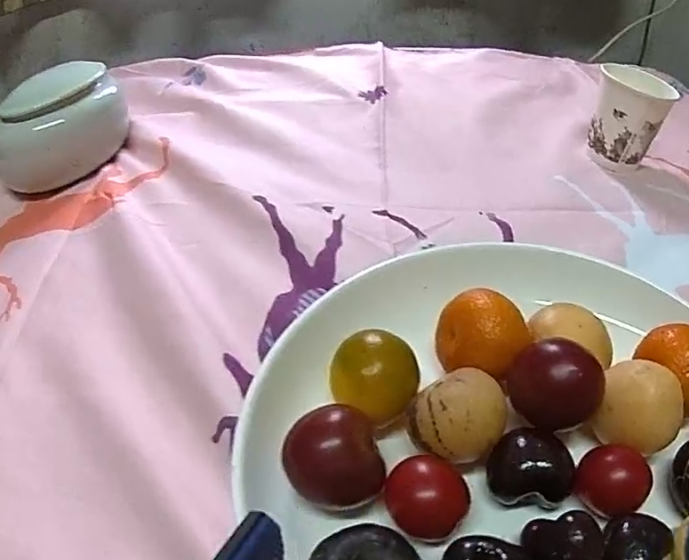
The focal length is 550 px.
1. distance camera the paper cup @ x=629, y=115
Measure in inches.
around 15.4 in
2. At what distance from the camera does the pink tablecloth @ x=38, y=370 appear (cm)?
around 27.6 cm
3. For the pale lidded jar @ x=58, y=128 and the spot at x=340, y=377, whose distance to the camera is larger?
the pale lidded jar @ x=58, y=128
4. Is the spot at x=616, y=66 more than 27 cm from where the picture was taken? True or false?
true
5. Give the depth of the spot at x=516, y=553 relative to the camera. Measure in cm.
around 15.9 cm
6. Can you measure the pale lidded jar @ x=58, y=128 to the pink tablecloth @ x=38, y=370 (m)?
around 0.228 m
